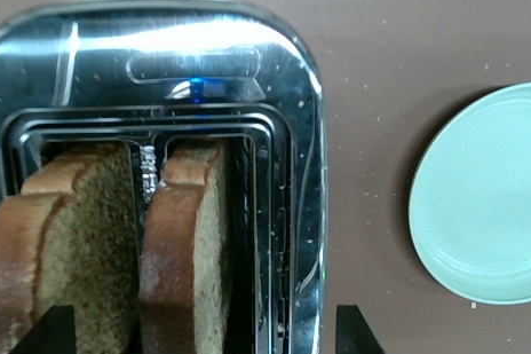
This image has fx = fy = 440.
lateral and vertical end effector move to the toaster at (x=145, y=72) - left 25 millimetres, up 90 millimetres
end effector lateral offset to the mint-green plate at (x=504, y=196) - right 249 millimetres
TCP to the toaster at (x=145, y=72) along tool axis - 19 millimetres
